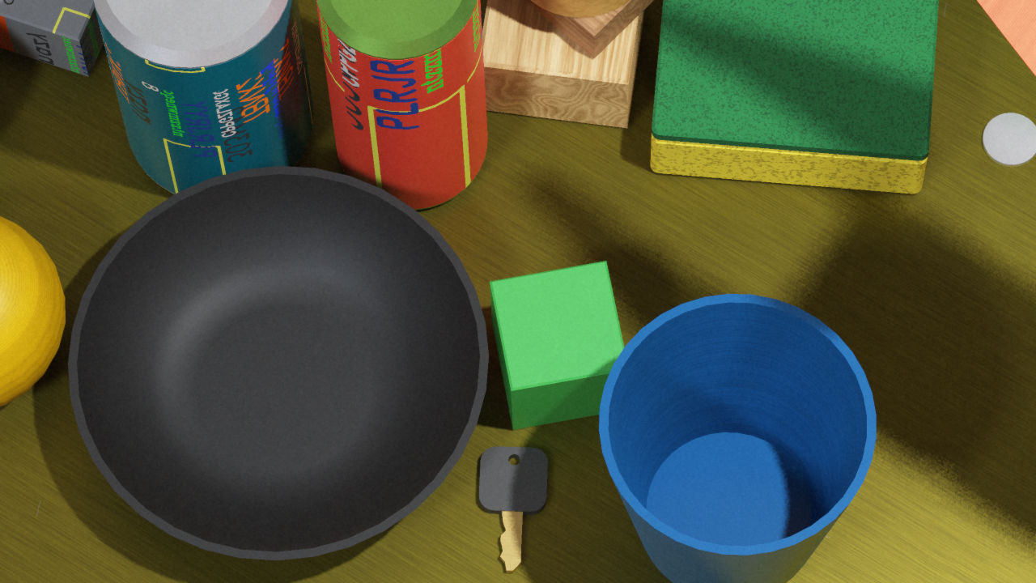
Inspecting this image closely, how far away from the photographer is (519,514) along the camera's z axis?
4.700 ft

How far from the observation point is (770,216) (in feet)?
4.84

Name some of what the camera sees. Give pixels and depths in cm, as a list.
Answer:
- can [407,94]: 138.2 cm
- key [513,493]: 143.5 cm

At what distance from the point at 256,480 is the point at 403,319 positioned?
0.247 ft

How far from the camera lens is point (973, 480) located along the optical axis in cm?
143.8

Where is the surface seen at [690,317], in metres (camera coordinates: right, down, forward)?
(0.056, 0.009, 1.368)

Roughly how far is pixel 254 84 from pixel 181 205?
0.228 ft

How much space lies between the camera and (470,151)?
1.45m

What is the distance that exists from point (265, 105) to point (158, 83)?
0.05 meters

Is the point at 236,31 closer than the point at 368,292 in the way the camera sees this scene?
Yes

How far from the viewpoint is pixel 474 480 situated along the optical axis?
1.44 meters

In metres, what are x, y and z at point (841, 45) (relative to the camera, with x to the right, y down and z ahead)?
(0.111, -0.085, 1.459)

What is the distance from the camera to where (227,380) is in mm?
1451

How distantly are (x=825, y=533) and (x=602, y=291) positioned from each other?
119 millimetres

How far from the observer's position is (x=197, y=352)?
1.46 meters

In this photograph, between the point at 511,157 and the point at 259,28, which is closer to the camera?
the point at 259,28

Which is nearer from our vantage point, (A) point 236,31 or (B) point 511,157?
(A) point 236,31

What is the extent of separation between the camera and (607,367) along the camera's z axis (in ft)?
4.63
